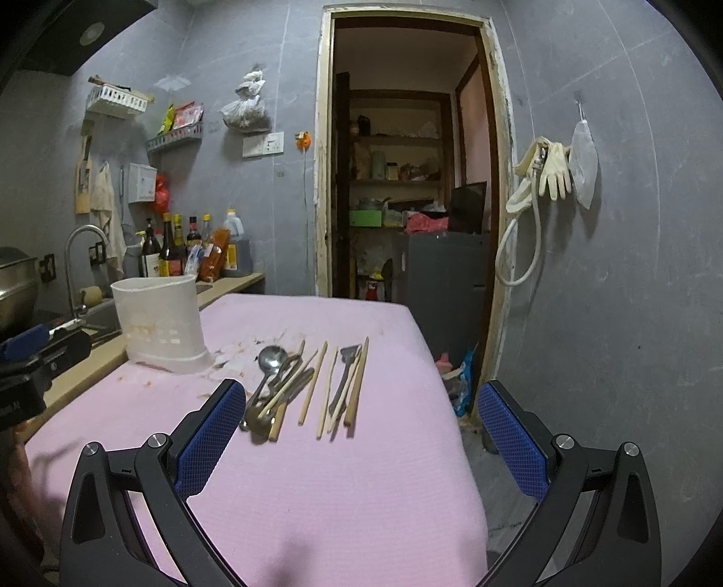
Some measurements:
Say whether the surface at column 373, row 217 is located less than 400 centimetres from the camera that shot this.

yes

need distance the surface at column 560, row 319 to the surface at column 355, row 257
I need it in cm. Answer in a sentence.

A straight line from the surface at column 560, row 319 to the surface at column 355, row 257 would be 174.0 centimetres long.

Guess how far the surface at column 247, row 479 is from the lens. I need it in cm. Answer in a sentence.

In camera coordinates, the surface at column 247, row 479 has a depth of 17.9 centimetres.

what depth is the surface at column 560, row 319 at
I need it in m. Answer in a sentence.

Seen from the camera, the surface at column 560, row 319 lies at a depth of 0.742 metres.

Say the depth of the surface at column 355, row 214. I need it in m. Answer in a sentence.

The distance from the camera to the surface at column 355, row 214 is 2.052 metres.

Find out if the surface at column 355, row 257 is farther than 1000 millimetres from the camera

yes

